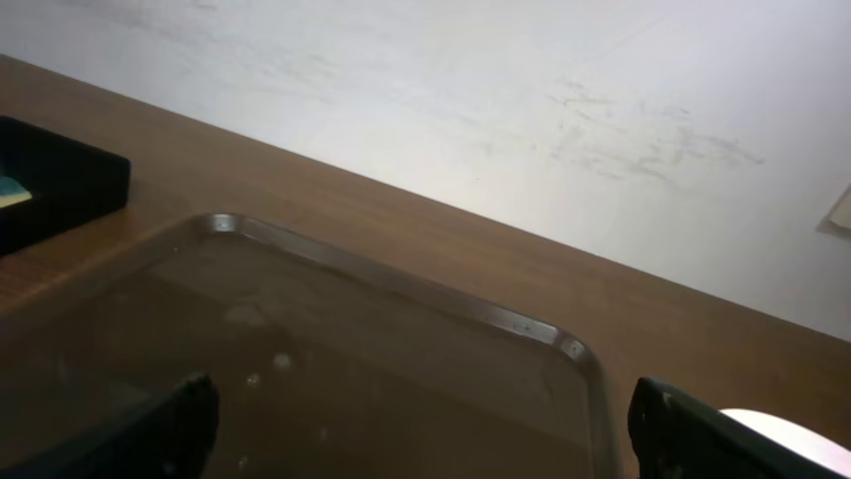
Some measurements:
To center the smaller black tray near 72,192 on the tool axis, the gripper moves 0.311 meters to the left and 0.049 meters down.
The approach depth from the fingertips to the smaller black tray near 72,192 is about 0.287 meters.
